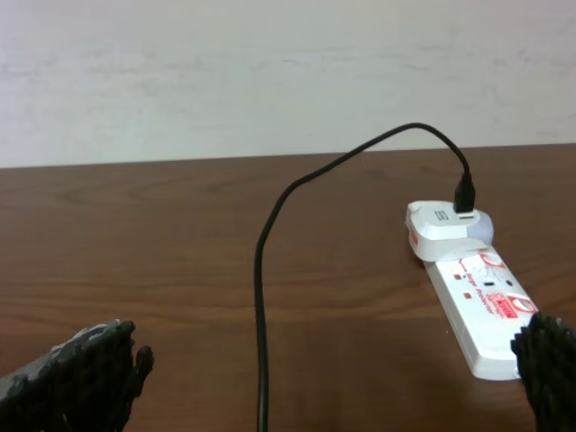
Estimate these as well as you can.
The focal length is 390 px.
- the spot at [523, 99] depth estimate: 0.570 metres
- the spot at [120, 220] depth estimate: 0.489 metres
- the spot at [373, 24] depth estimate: 0.529 metres
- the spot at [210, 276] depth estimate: 0.384 metres
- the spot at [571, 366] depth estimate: 0.070 metres
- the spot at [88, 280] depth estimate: 0.395 metres
